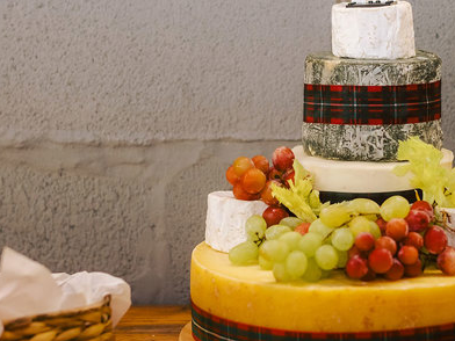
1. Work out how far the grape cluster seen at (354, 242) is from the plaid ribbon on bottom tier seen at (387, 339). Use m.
The distance is about 0.10 m.
